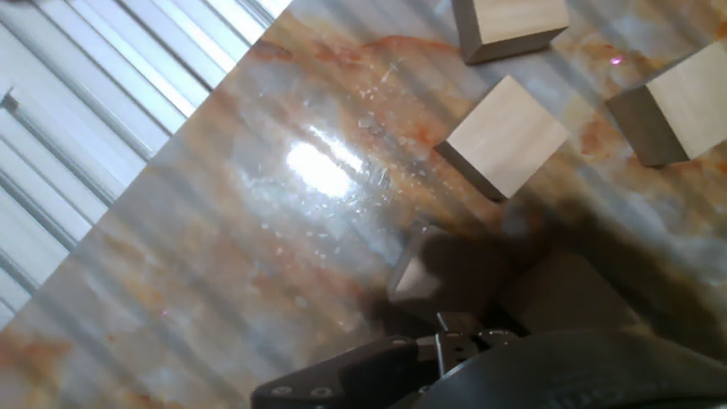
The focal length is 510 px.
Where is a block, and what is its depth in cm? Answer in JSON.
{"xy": [670, 113], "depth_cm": 34.8}
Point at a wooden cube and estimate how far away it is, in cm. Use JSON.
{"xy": [508, 135], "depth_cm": 34.3}
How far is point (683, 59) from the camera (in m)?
0.36
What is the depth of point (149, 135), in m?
0.40
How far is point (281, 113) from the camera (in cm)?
39.7
